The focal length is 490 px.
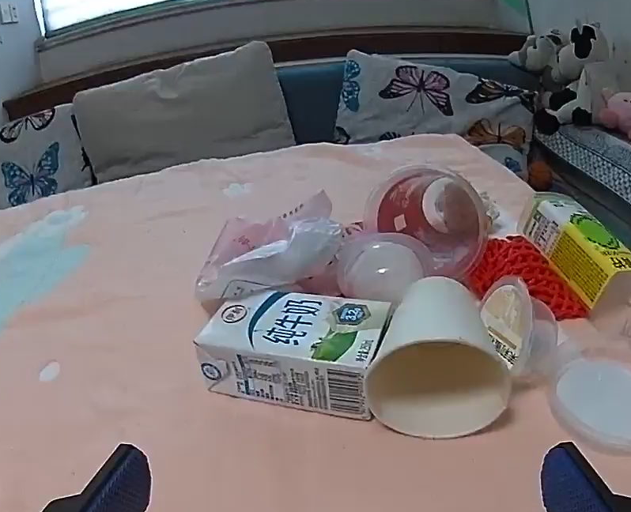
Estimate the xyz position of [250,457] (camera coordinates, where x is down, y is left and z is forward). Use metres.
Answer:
(0.108, 0.037, 0.248)

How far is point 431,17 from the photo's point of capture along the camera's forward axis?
77.80 inches

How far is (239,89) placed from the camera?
4.172ft

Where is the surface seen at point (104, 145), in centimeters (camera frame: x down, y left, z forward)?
(-32.8, 60.4, 128.8)

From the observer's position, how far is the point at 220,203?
577 mm

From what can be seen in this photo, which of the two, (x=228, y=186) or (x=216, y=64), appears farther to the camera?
(x=216, y=64)

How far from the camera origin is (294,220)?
371mm

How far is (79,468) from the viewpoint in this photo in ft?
0.807

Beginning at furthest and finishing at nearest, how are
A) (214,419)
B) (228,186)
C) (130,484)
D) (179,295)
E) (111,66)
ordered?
1. (111,66)
2. (228,186)
3. (179,295)
4. (214,419)
5. (130,484)

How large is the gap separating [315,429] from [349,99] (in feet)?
4.001

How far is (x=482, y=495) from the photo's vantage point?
0.689ft

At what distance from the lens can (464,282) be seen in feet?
1.185

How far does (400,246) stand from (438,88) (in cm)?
114.4

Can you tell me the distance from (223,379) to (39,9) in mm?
2293

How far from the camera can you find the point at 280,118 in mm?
1333

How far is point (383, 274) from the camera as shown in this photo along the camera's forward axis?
1.039 ft

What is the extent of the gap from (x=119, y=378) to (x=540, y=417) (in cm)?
27.9

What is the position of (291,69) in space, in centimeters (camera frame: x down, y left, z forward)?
(-56.0, 7.6, 138.7)

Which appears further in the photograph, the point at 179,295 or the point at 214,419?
the point at 179,295

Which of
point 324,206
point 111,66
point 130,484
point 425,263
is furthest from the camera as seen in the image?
point 111,66

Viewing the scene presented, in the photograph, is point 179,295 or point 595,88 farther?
point 595,88

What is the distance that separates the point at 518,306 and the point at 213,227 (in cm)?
34.9

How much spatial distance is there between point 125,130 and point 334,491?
127.1 cm
